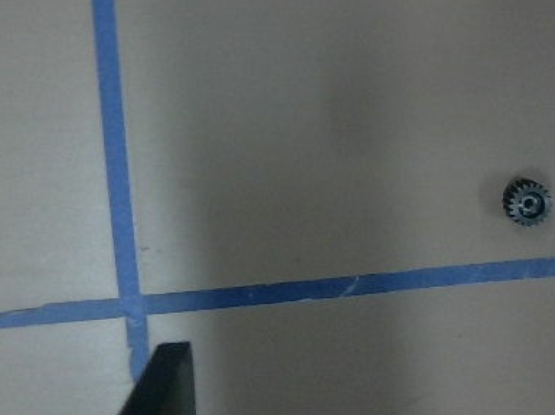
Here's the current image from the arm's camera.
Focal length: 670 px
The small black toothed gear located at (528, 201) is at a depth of 34.0 centimeters.
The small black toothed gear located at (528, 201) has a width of 2.4 centimeters.
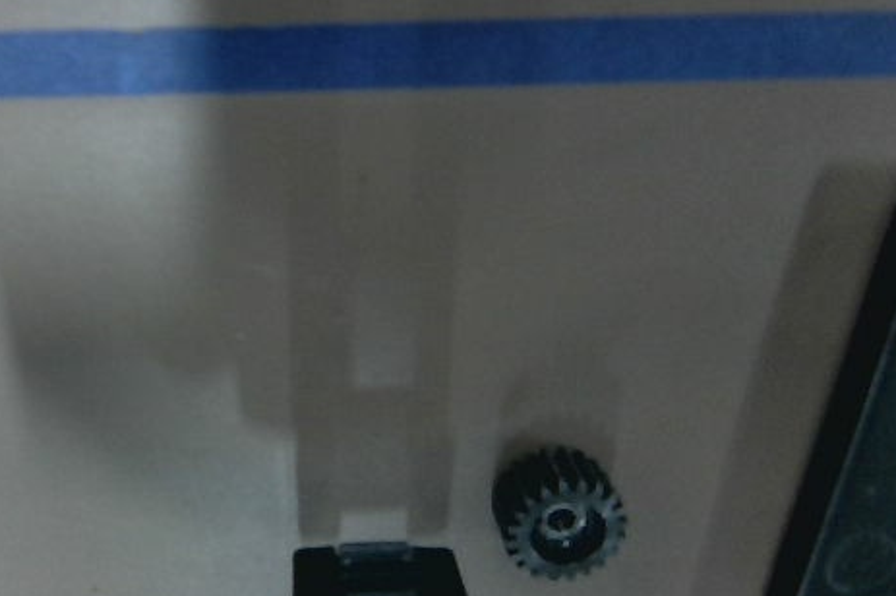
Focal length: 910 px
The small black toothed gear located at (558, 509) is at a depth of 16.4 centimeters.
